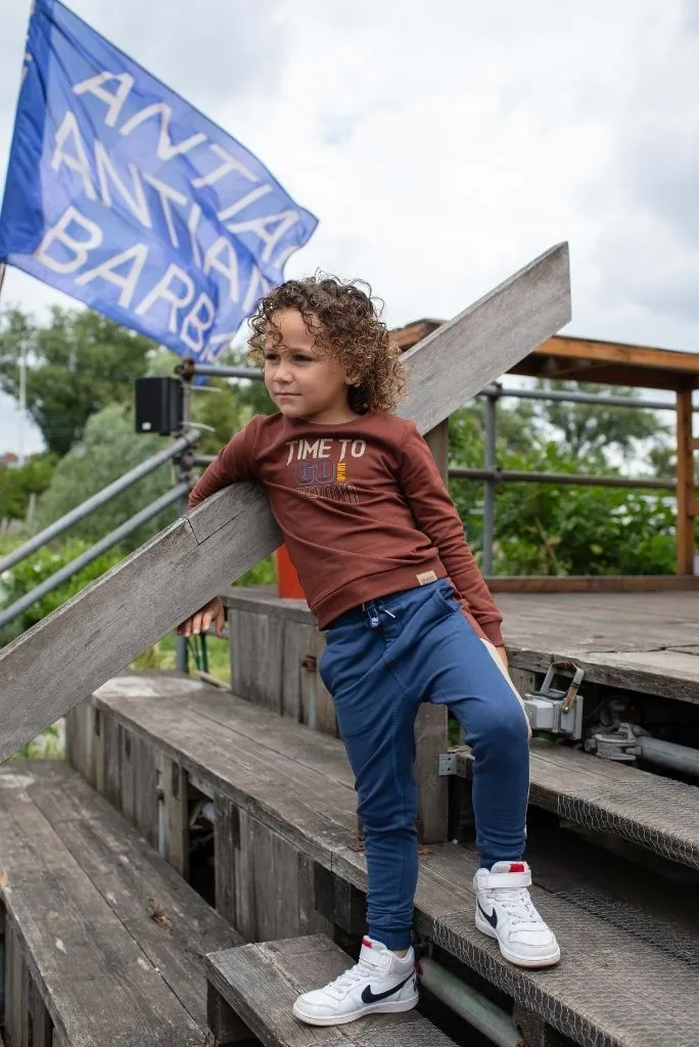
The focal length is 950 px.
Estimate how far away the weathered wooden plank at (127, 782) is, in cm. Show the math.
Edges: (128, 729), (128, 821)
Physical size: about 32.2 cm
Apparent size = 821 - 729 = 92 px
Depth = focal length * physical size / apparent size = 950 * 32.2 / 92 = 332.5 cm
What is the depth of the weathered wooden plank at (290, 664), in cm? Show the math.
Edges: (290, 620), (292, 718)
Physical size: about 32.4 cm
Apparent size = sqrt((292 - 290)^2 + (718 - 620)^2) = 98 px
Depth = focal length * physical size / apparent size = 950 * 32.4 / 98 = 314.1 cm
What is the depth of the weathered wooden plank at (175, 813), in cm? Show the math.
Edges: (175, 763), (175, 870)
Physical size: about 32.4 cm
Apparent size = 870 - 763 = 107 px
Depth = focal length * physical size / apparent size = 950 * 32.4 / 107 = 287.7 cm
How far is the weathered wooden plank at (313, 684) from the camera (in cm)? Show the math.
Edges: (303, 626), (321, 732)
Physical size: about 33.9 cm
Apparent size = sqrt((321 - 303)^2 + (732 - 626)^2) = 108 px
Depth = focal length * physical size / apparent size = 950 * 33.9 / 108 = 298.2 cm
